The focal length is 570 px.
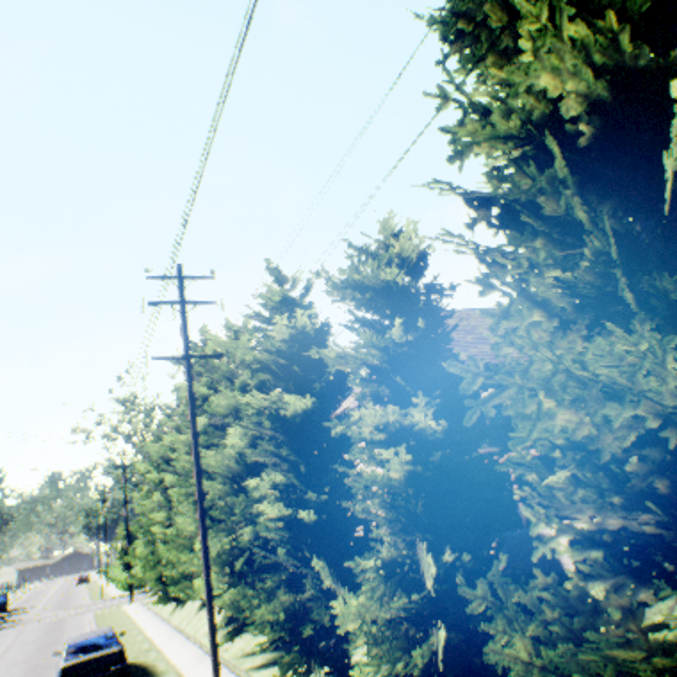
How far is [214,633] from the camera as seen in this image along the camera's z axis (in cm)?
1508

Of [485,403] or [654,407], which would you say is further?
[485,403]

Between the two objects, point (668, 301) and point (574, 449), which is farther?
point (574, 449)

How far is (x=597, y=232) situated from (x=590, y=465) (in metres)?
2.19

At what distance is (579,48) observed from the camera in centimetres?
512

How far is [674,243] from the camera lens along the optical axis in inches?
240

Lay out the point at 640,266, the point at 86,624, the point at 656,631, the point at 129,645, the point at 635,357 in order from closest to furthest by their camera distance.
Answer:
the point at 635,357, the point at 656,631, the point at 640,266, the point at 129,645, the point at 86,624

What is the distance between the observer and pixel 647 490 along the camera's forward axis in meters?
5.38

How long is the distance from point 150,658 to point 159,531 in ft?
39.9

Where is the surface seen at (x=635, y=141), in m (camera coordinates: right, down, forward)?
(2.93, -1.94, 5.43)

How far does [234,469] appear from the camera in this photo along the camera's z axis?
19051mm

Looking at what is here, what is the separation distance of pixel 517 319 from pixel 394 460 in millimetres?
4045

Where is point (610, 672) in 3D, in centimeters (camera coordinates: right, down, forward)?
(220, 269, 449)

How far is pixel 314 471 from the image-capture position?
48.2 ft

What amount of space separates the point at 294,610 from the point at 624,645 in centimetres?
951

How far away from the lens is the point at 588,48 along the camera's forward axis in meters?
4.92

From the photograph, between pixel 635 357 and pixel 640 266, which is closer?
pixel 635 357

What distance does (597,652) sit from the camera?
4278 mm

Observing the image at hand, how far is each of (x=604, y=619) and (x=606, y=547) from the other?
1.52 m

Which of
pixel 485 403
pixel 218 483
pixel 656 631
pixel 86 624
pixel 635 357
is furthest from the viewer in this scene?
pixel 86 624

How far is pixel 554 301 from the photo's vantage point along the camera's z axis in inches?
216

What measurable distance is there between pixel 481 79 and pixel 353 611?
8.14 meters

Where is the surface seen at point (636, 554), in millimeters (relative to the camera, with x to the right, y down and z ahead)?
(3317, 2401, 6145)
